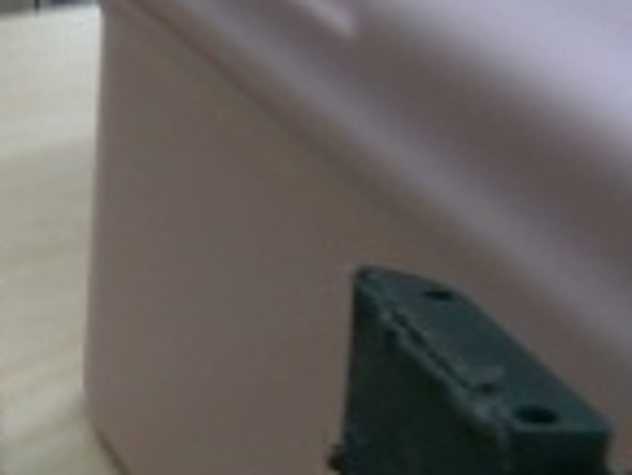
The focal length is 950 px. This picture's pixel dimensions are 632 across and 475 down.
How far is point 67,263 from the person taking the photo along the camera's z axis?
309mm

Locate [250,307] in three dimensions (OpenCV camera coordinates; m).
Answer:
(-0.012, 0.013, 0.174)

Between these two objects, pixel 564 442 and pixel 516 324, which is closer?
pixel 564 442

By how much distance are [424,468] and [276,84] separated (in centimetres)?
8.0

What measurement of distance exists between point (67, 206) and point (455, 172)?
0.763 feet

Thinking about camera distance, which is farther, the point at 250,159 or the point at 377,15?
the point at 250,159

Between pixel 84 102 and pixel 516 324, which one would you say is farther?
pixel 84 102

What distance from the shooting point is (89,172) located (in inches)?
14.02

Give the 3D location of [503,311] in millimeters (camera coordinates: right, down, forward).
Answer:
(22, 9, 125)

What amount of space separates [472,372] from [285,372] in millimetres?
92

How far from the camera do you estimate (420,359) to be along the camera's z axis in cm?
8.5

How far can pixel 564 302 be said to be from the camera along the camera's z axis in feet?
0.396

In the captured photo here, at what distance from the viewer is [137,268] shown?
0.205 m

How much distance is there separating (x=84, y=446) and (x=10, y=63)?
0.754ft

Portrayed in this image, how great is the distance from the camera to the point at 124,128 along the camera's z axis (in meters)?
0.193

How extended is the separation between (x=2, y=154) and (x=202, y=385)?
19.7cm

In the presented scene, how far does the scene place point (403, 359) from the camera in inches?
3.46

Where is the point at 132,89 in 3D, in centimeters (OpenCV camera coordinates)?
(-3.6, -3.0, 18.6)

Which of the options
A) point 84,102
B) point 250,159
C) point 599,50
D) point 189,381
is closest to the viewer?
point 599,50

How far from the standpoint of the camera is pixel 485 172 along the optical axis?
0.410 ft

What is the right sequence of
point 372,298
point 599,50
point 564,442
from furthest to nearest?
1. point 599,50
2. point 372,298
3. point 564,442

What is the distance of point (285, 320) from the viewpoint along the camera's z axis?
0.166m

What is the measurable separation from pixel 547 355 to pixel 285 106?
0.054m
